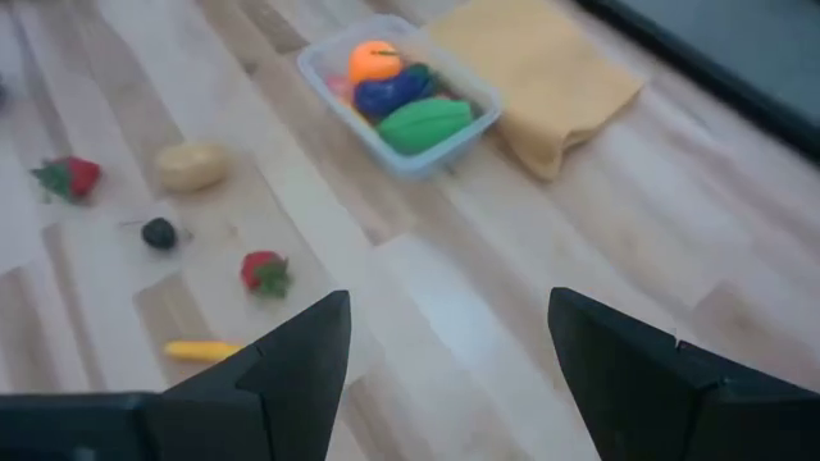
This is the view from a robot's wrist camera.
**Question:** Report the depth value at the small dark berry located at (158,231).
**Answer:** Along the camera's viewing axis, the small dark berry located at (158,231) is 327 millimetres out.

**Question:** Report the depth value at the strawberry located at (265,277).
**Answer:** Along the camera's viewing axis, the strawberry located at (265,277) is 306 millimetres out.

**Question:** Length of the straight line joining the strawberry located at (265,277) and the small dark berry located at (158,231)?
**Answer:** A string stretched from the strawberry located at (265,277) to the small dark berry located at (158,231) would measure 102 millimetres.

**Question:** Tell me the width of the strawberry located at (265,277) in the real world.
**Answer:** The physical width of the strawberry located at (265,277) comes out to 37 millimetres.

